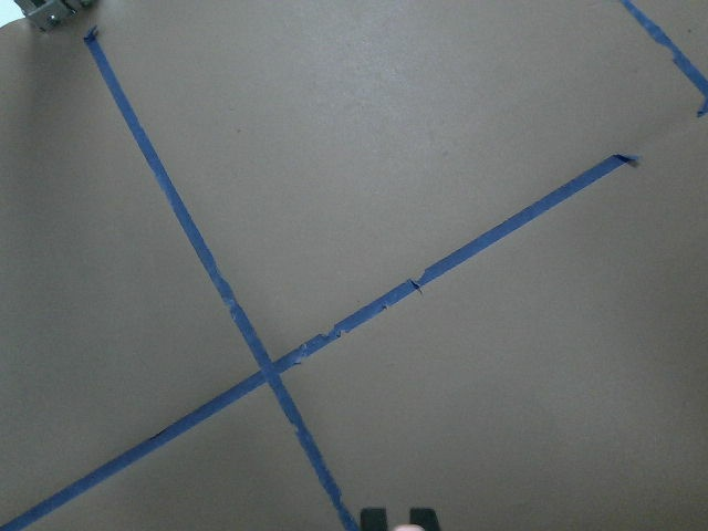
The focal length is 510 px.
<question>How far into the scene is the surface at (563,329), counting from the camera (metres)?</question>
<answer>0.365 m</answer>
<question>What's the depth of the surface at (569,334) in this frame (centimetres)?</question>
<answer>36.3 cm</answer>
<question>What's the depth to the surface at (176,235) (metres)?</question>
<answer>0.414 m</answer>
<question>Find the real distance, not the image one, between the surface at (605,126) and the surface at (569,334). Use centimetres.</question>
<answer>16.3 cm</answer>
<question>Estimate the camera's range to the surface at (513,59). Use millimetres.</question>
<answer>413 mm</answer>
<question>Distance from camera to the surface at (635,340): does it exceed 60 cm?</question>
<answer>nope</answer>
